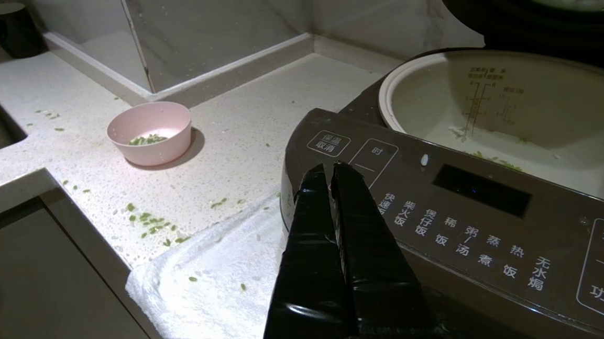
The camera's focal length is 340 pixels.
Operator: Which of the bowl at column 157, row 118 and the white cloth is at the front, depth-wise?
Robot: the white cloth
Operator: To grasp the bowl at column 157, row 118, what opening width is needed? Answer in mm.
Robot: about 120 mm
